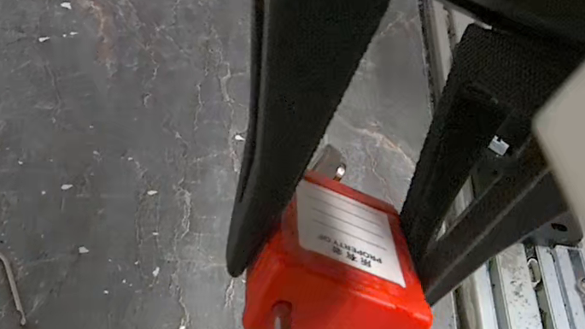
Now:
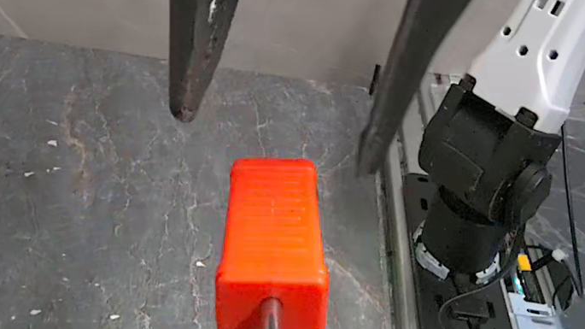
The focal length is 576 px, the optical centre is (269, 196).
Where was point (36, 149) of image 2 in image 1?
[49, 11]
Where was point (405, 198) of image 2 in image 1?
[456, 69]
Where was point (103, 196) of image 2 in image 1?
[128, 63]
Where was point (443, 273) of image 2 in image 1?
[502, 148]
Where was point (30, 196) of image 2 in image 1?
[47, 63]
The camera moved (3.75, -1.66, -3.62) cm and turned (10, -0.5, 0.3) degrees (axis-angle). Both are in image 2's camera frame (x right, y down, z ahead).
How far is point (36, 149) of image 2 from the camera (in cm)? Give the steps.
Match in image 1: (49, 11)
Lens distortion: small, but non-square pixels can throw off triangulation
Depth by eye ≈ 55.5 cm
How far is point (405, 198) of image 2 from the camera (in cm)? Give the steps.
Match in image 1: (456, 69)
Lens distortion: small, but non-square pixels can throw off triangulation
Depth by eye ≈ 53.9 cm
